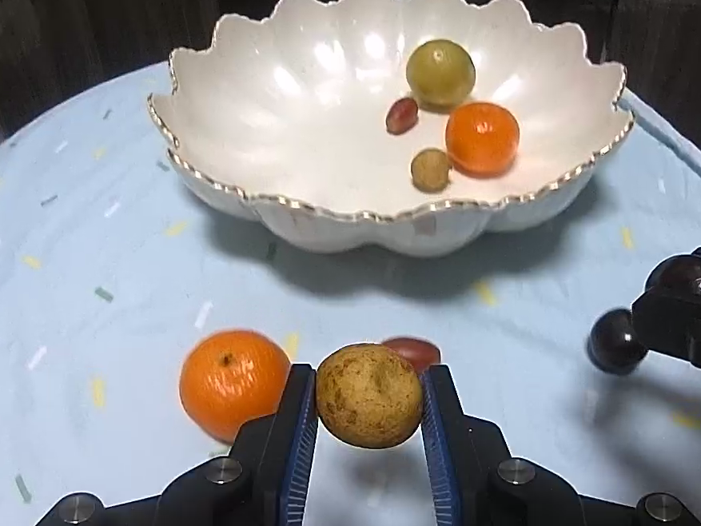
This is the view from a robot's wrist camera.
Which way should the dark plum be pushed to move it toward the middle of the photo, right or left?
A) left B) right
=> A
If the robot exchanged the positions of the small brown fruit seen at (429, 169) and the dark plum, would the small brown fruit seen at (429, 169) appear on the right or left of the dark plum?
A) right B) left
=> A
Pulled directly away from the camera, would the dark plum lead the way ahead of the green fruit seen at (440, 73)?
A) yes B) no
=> B
